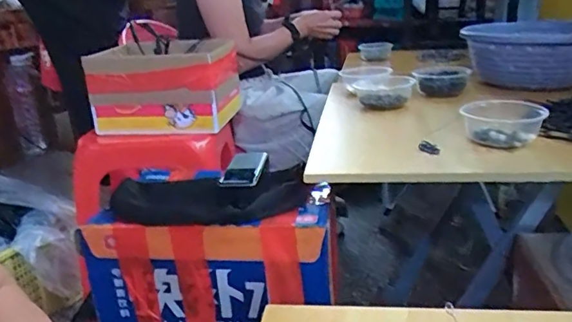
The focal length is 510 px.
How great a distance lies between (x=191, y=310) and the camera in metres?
0.695

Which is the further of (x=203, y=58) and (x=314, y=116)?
(x=314, y=116)

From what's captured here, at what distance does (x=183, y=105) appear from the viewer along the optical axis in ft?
3.526

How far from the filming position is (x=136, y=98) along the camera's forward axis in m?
1.085

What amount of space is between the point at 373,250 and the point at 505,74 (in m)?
0.741

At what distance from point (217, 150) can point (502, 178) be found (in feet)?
2.356

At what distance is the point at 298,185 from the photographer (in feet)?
2.299

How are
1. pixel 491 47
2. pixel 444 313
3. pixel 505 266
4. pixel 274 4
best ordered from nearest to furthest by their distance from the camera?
pixel 444 313 < pixel 505 266 < pixel 491 47 < pixel 274 4

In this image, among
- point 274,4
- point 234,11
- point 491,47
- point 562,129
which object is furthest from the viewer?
point 274,4

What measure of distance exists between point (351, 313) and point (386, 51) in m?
1.356

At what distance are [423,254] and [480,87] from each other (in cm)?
60.0

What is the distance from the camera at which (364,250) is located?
156.4 centimetres

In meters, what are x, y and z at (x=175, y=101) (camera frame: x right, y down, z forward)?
(-0.234, -0.126, 1.074)

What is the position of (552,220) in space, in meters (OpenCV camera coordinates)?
(0.406, 0.091, 0.774)

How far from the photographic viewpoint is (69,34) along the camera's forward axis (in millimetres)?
1272

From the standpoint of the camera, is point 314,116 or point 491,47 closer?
point 491,47

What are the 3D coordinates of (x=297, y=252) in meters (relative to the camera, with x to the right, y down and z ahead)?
(0.014, 0.116, 0.643)

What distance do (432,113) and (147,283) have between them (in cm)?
53.2

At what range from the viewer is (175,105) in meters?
1.078

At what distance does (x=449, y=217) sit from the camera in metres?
1.415

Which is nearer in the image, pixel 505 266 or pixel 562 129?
pixel 562 129

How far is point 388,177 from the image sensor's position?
645mm

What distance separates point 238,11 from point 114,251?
2.715 feet
